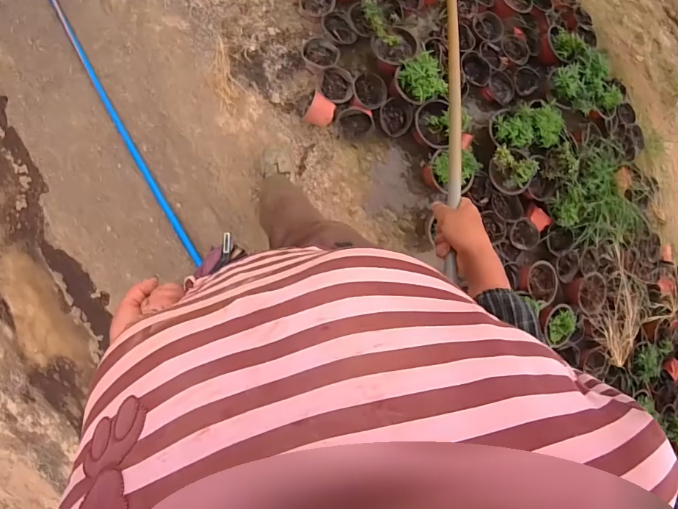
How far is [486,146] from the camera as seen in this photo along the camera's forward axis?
1.493 m

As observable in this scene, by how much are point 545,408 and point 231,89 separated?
1386 millimetres

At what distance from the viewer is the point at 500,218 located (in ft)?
4.939

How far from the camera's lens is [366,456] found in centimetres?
17.4

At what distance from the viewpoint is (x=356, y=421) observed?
0.192 meters

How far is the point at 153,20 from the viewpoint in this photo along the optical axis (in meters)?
1.318

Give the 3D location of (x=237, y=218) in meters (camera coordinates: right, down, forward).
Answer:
(-0.316, -0.112, 1.395)

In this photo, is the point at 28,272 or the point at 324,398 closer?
the point at 324,398

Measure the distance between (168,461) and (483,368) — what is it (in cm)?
16.3

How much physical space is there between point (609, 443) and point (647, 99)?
229.9cm

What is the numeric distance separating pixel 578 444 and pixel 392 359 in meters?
0.106

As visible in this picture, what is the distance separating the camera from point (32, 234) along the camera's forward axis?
51.06 inches

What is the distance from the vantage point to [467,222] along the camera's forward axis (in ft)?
1.931

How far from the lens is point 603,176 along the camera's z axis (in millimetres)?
1526

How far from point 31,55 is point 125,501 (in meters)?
1.711

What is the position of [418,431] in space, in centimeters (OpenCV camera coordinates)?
(3.6, 7.7, 18.6)

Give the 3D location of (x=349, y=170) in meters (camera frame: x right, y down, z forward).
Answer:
(0.038, -0.280, 1.494)

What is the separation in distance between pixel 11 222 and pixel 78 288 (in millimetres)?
358

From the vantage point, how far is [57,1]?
1240 mm
